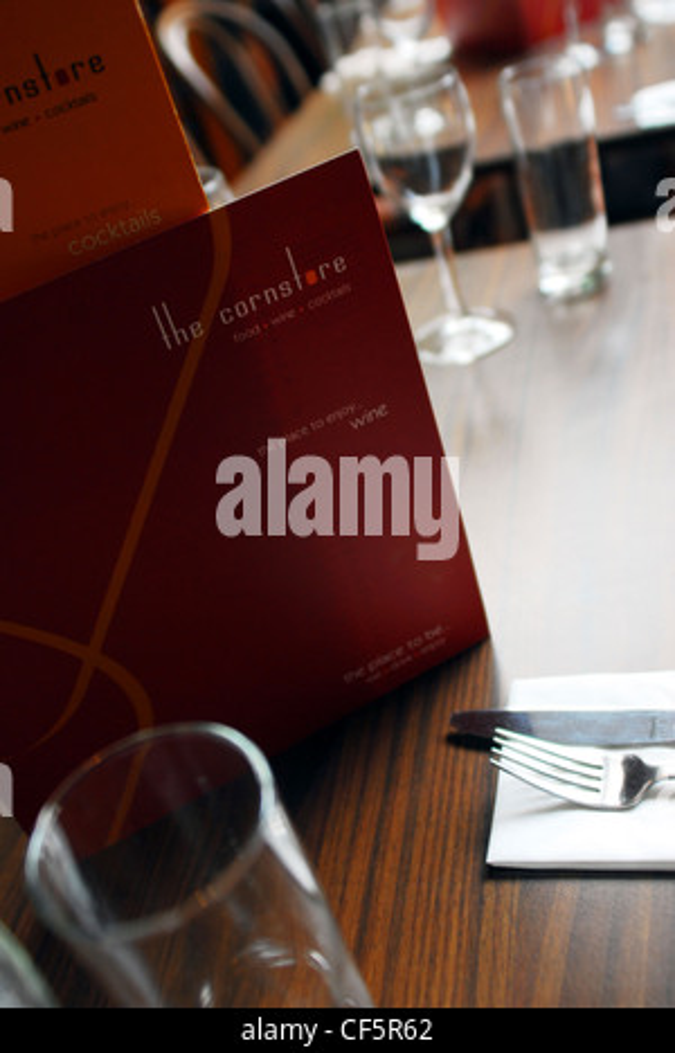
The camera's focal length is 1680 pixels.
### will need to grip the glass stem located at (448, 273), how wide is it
1.0 centimetres

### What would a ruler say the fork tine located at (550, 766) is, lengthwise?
4.6 centimetres

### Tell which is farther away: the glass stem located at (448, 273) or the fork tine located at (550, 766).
the glass stem

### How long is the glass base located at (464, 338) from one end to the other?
5.7 centimetres

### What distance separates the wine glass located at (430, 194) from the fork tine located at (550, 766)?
44.2 centimetres

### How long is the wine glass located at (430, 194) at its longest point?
17.3 centimetres

